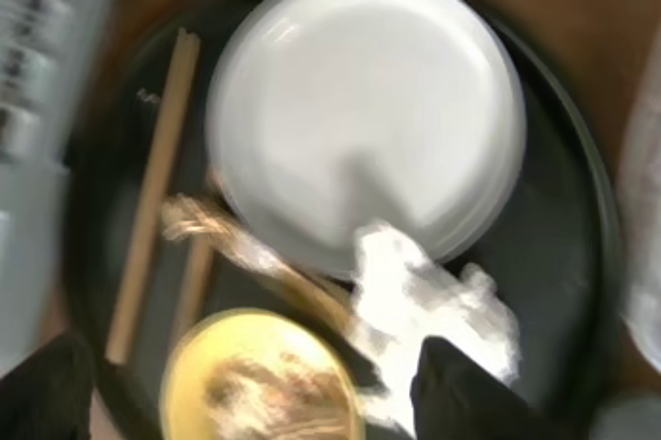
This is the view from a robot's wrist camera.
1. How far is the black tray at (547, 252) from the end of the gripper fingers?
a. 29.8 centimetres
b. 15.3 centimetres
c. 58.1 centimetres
a
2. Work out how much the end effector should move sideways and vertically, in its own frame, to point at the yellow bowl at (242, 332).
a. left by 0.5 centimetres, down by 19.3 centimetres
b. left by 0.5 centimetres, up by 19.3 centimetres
a
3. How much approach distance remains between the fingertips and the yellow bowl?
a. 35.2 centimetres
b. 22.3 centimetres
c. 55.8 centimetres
b
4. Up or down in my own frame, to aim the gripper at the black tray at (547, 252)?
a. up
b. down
b
